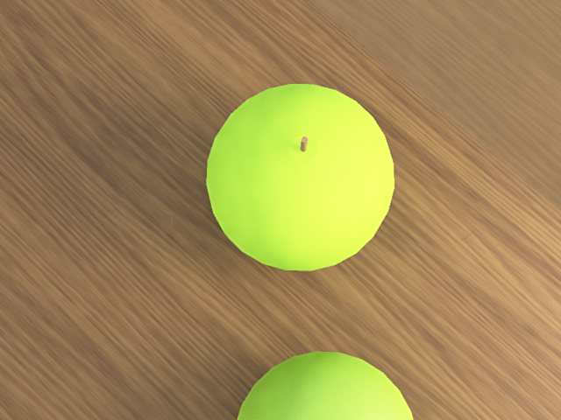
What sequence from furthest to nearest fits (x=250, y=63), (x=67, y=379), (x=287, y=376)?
(x=250, y=63), (x=67, y=379), (x=287, y=376)

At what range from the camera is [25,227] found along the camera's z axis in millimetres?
354

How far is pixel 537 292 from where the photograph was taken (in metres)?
0.348

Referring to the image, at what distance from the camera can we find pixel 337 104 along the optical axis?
30.1 centimetres

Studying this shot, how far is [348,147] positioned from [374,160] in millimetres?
13

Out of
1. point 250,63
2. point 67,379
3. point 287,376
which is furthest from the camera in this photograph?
point 250,63

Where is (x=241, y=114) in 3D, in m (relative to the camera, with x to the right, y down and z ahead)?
(-0.016, -0.038, 0.305)

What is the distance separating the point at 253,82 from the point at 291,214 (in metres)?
0.108

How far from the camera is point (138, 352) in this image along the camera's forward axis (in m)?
0.339

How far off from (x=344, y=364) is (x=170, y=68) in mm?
173

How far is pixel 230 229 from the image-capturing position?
0.307 m

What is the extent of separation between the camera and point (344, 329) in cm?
34.3

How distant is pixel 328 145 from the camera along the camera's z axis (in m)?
0.290

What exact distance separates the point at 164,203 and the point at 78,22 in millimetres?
105

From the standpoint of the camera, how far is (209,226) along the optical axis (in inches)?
13.97

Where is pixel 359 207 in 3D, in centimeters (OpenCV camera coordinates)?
(3.1, -0.1, 29.4)

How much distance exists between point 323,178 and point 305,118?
2.5cm

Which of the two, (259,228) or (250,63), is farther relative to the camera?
(250,63)

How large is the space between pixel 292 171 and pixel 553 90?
843mm

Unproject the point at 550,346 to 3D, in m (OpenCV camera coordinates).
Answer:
(0.121, 0.061, 0.342)

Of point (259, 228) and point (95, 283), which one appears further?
point (95, 283)

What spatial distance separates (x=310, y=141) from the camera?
289 millimetres
